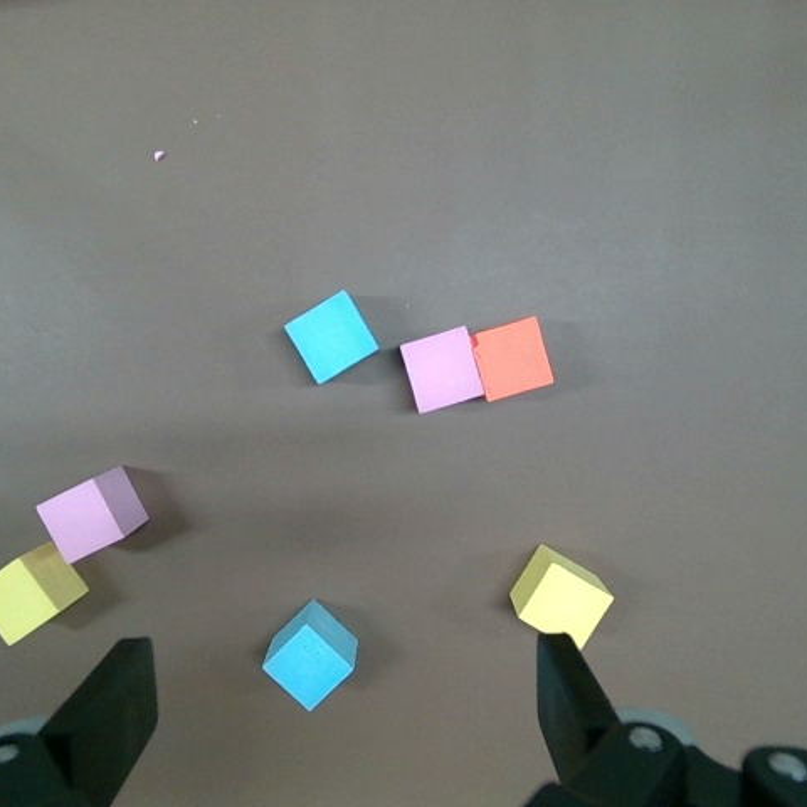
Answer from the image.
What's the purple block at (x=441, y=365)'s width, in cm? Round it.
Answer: 6 centimeters
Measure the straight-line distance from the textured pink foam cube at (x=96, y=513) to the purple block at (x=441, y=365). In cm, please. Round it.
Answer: 33 centimeters
